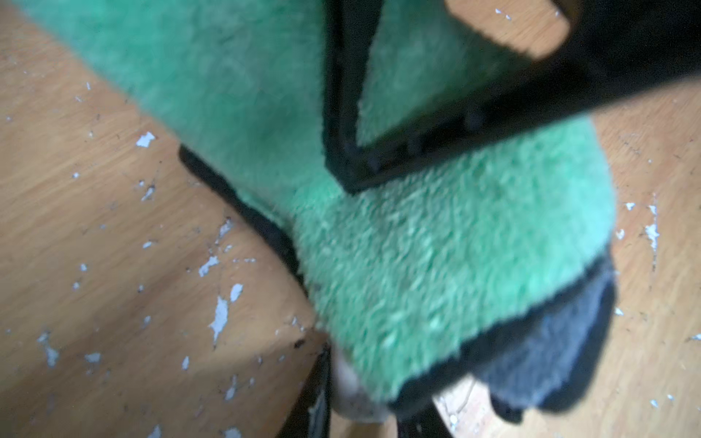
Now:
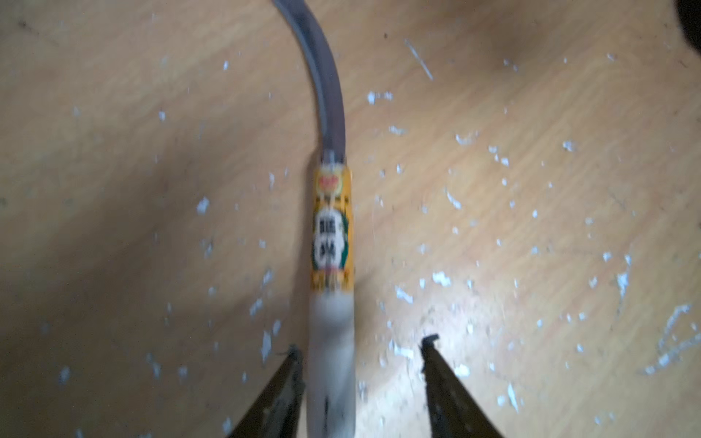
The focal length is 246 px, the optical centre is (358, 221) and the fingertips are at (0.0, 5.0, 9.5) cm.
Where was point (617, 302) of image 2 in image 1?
[650, 257]
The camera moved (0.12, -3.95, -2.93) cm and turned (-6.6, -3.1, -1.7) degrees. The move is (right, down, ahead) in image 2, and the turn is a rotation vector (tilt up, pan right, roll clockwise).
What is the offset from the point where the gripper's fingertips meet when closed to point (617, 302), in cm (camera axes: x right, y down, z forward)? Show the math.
Same point in image 1: (650, 257)
Lens distortion: small
With the camera's turn undone = (650, 257) rotated by (6.6, 3.1, 1.7) degrees = (679, 239)
Disparity in y = 239 - 302 = -63 px
Pixels from centre = 239 - 221 = 18 px
Depth = (focal length × move down - pixels from centre × move ahead) / disparity = (246 × (-3.95) - 18 × (-2.93)) / (-63) = (-971.7 - (-52.74)) / (-63) = -918.96 / (-63) = 14.6 cm
Right of the camera ≈ 15.4 cm
Down from the camera ≈ 4.5 cm
Offset = (right, down, depth) - fingertips = (15.4, 4.5, 14.6) - (0.0, 5.0, 9.5) = (15.4, -0.5, 5.1) cm
Would closing now pinch that exact spot? no
